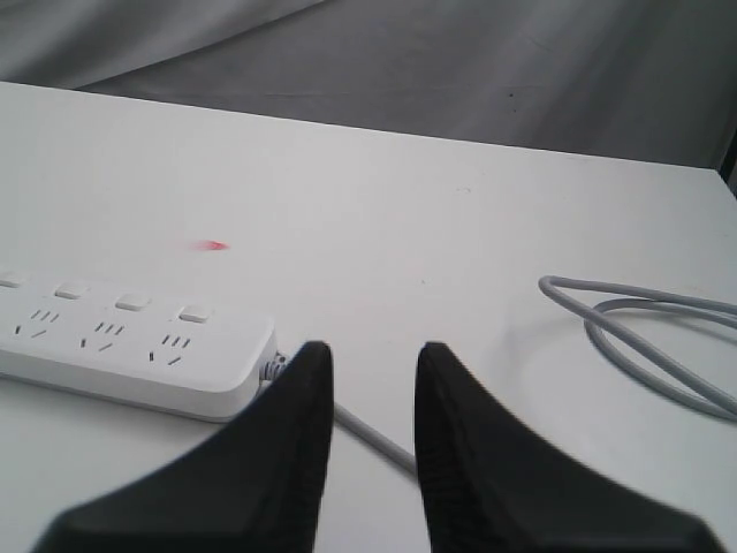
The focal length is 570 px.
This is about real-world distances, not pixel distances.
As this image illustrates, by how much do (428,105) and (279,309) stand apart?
91.5cm

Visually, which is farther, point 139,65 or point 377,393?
point 139,65

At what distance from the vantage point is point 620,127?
46.40 inches

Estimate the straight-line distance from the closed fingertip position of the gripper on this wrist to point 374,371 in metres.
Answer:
0.240

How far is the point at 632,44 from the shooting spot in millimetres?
1091

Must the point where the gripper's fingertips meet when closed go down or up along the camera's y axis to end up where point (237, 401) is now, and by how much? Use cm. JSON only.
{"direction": "down", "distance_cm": 4.8}

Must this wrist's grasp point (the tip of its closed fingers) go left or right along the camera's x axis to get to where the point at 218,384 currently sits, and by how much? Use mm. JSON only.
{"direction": "left", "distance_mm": 80}

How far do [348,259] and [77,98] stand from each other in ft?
1.527

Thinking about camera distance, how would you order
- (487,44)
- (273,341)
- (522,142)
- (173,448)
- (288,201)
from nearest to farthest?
1. (173,448)
2. (273,341)
3. (288,201)
4. (487,44)
5. (522,142)

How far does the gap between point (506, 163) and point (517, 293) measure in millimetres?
236

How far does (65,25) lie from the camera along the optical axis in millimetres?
1199

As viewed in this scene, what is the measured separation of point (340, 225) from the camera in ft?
1.631

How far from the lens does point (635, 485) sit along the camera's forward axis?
303 mm

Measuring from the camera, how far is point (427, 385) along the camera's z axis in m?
0.101

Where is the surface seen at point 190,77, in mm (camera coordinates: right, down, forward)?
(-391, -387, 1264)

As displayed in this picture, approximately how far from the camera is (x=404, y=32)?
45.10 inches

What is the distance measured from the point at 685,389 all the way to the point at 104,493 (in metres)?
0.341

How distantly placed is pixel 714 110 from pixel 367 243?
978 mm

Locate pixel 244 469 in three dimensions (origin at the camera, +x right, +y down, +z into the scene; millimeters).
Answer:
(-15, 26, 68)

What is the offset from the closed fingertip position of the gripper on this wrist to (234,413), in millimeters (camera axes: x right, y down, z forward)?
(-75, 55, 195)

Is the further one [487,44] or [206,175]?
[487,44]

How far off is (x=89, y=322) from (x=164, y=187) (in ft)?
0.740

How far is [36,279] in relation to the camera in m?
0.367

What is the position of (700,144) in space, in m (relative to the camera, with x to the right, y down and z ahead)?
(0.678, -0.219, 1.165)

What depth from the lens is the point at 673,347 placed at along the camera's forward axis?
1.290ft

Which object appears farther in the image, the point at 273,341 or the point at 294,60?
the point at 294,60

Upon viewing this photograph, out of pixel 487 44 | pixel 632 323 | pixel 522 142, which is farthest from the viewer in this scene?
pixel 522 142
